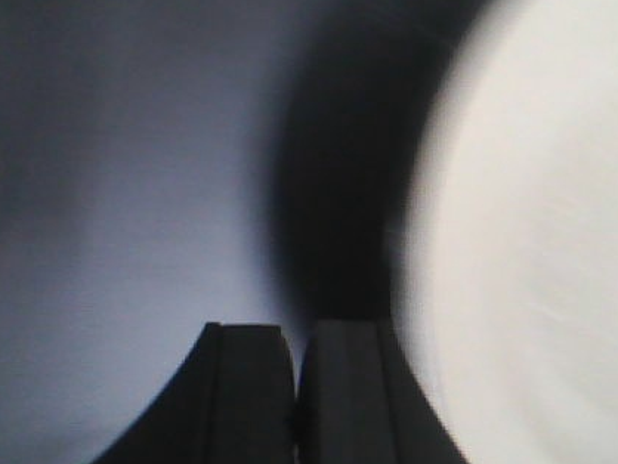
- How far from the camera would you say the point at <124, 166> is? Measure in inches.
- Depth: 7.9 inches.
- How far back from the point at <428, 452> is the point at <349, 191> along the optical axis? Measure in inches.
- It's 5.6 inches farther away.
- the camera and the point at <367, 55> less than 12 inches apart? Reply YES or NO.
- YES
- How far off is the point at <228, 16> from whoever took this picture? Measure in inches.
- Roughly 8.2 inches from the viewpoint.
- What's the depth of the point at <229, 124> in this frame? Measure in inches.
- Looks like 8.3 inches.
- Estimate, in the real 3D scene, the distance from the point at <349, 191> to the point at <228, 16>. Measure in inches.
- 2.5 inches
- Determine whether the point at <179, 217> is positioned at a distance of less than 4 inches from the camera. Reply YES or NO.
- NO
